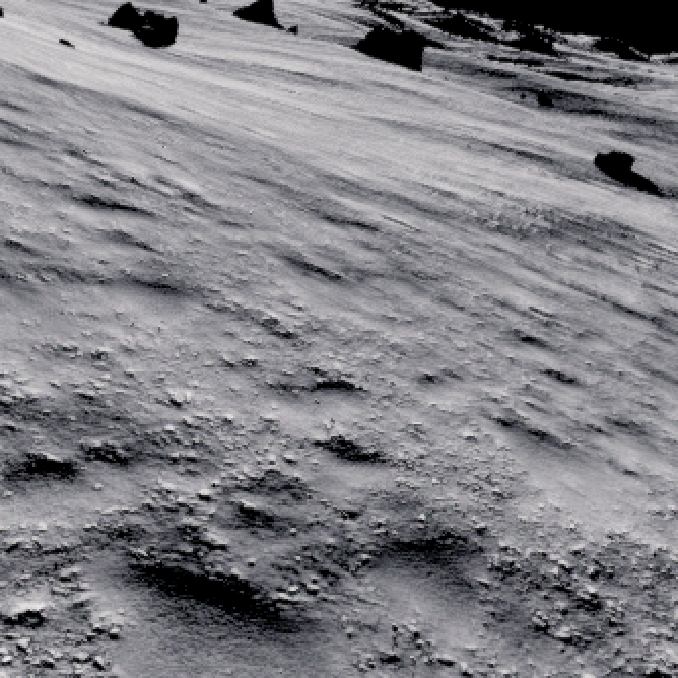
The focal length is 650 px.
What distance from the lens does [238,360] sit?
22.3ft

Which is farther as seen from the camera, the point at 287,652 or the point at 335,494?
the point at 335,494

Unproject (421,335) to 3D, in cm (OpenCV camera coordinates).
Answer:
(115, -5, 872)

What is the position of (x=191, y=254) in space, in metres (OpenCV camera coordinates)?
(-1.76, -1.09, 8.58)

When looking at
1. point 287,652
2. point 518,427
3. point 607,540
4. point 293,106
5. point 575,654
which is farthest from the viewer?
point 293,106

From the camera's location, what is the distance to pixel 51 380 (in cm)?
562

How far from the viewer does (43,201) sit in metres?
8.52

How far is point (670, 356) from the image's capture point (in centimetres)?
1093

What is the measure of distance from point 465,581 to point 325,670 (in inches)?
55.1

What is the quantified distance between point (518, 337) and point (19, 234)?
6.51 m

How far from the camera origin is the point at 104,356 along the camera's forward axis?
20.2ft

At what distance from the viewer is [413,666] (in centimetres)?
437

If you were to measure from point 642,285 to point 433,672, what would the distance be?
1298 cm

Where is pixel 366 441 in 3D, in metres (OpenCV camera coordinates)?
(0.30, 0.95, 6.25)

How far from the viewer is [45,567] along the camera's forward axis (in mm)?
4248

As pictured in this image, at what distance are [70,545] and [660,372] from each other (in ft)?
29.5

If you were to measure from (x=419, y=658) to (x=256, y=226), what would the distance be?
288 inches

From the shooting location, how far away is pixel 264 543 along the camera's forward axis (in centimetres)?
488

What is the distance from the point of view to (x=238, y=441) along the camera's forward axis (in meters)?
5.73

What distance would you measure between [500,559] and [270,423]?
2310mm

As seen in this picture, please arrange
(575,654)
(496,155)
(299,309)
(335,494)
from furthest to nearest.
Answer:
(496,155), (299,309), (335,494), (575,654)

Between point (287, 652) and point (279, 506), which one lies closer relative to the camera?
point (287, 652)
